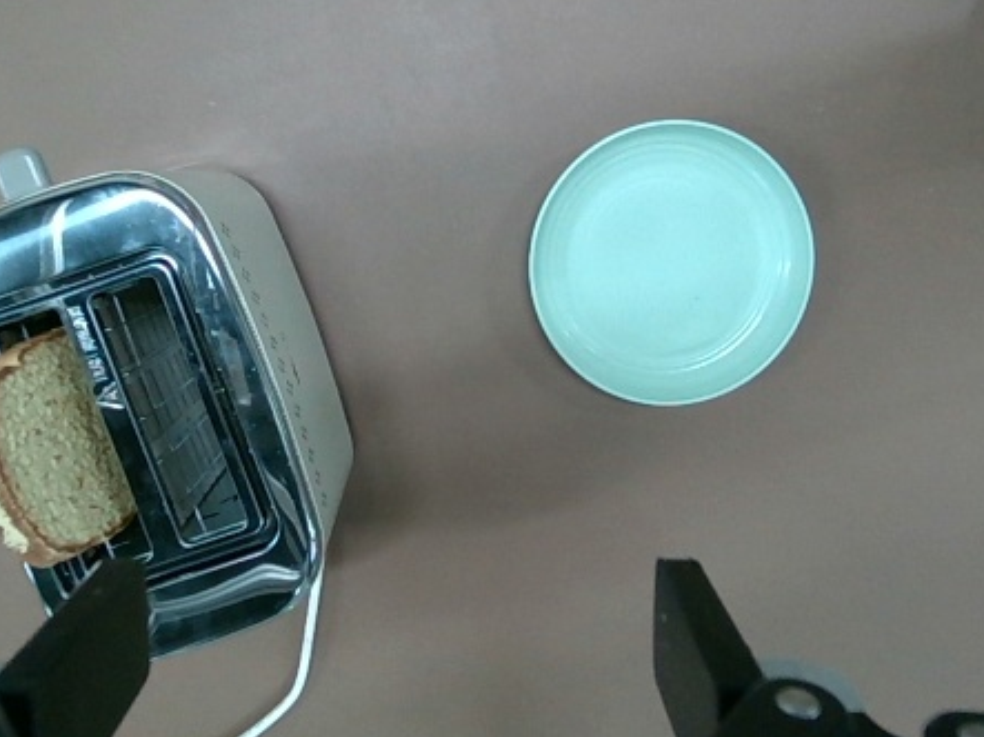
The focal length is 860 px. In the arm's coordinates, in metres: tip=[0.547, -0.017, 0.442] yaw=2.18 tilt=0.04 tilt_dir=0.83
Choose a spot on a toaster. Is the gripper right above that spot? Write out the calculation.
Toaster: pixel (167, 274)
Going straight down, the gripper lands at: (438, 259)
Error right in the picture ≈ -0.132 m
Error up in the picture ≈ 0.021 m
Picture right, in the arm's axes = (cos(yaw), sin(yaw)) = (cos(2.18), sin(2.18)) = (-0.572, 0.820)
Picture up, in the arm's axes = (-sin(yaw), cos(yaw)) = (-0.820, -0.572)
Move = error right × picture right + error up × picture up = -0.132 × (-0.572, 0.820) + 0.021 × (-0.820, -0.572) = (0.058, -0.120) m
Target = tip + move = (0.547, -0.017) + (0.058, -0.120) = (0.605, -0.137) m
Length of the move = √(0.058² + (-0.120)²) = 0.133 m
Lined up (within 0.02 m)? 0.133 ≥ 0.02, so no
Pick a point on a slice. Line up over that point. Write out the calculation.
Slice: pixel (38, 458)
Going straight down, the gripper lands at: (438, 259)
Error right in the picture ≈ -0.189 m
Error up in the picture ≈ -0.062 m
Picture right, in the arm's axes = (cos(yaw), sin(yaw)) = (cos(2.18), sin(2.18)) = (-0.572, 0.820)
Picture up, in the arm's axes = (-sin(yaw), cos(yaw)) = (-0.820, -0.572)
Move = error right × picture right + error up × picture up = -0.189 × (-0.572, 0.820) + (-0.062) × (-0.820, -0.572) = (0.159, -0.120) m
Target = tip + move = (0.547, -0.017) + (0.159, -0.120) = (0.706, -0.137) m
Length of the move = √(0.159² + (-0.120)²) = 0.199 m
Lined up to begin with (within 0.02 m)? 0.199 ≥ 0.02, so no
